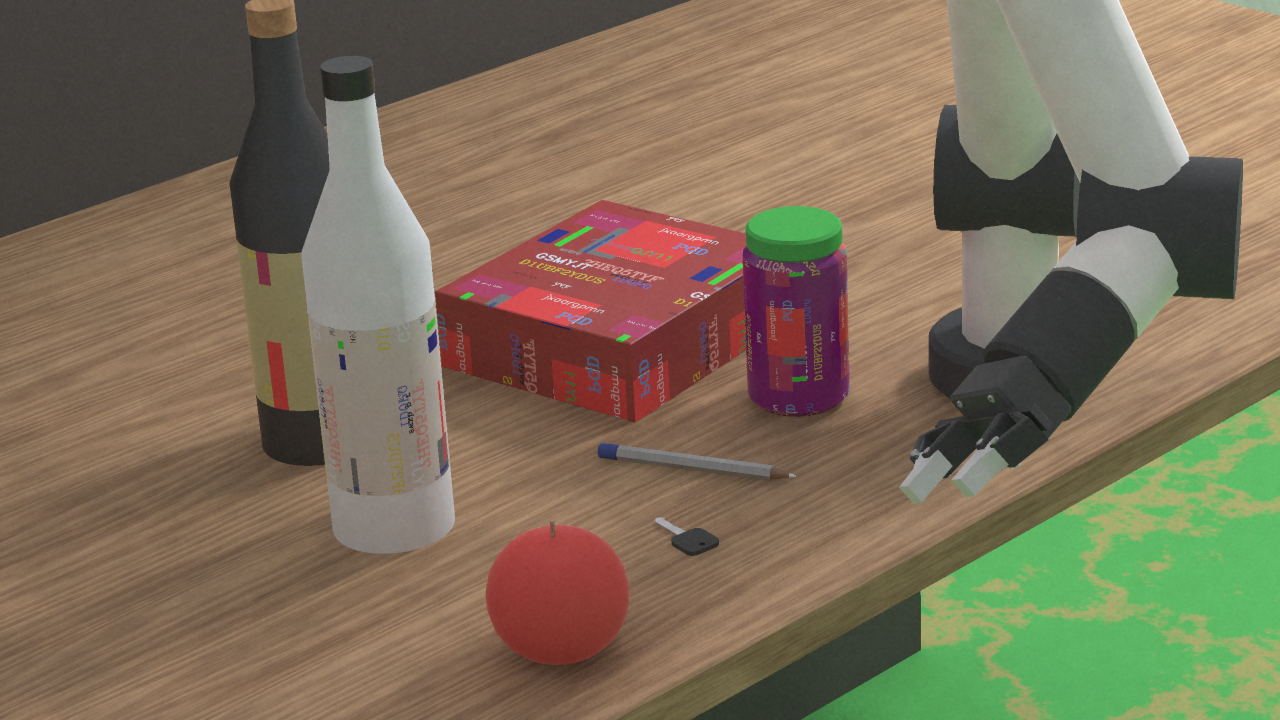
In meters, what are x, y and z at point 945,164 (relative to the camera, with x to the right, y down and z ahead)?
(0.195, -0.125, 1.745)

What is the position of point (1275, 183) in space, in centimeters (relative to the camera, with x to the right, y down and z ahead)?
(49.3, -13.7, 212.3)

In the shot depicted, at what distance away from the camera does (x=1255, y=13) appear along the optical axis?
2488 millimetres

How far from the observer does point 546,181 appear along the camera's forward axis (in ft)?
7.24

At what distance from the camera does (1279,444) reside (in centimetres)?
357.8

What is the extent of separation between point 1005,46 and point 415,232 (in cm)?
37.1

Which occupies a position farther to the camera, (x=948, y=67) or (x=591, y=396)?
(x=948, y=67)

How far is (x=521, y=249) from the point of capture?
1934mm

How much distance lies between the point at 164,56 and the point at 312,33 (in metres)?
0.15

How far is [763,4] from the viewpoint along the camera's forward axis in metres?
2.58

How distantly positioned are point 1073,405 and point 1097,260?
0.09 meters

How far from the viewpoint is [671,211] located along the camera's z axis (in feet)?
7.01

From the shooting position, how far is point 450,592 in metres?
1.62

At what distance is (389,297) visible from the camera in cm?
159.7

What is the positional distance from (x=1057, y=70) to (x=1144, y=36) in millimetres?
922

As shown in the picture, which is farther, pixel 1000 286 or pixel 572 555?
pixel 1000 286

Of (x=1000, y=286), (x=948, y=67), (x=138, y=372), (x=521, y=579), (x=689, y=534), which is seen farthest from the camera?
(x=948, y=67)
